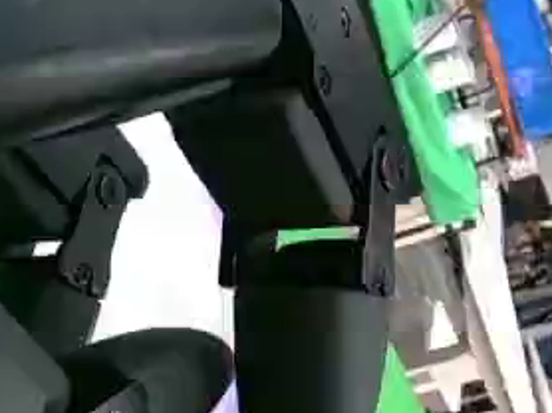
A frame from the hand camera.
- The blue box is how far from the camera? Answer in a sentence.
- The depth of the blue box is 1.185m.
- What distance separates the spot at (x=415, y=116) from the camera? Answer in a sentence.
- The spot at (x=415, y=116) lies at roughly 1.109m from the camera.
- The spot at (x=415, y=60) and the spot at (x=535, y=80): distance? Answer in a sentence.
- The estimated distance from the spot at (x=535, y=80) to the spot at (x=415, y=60) is 0.218m.
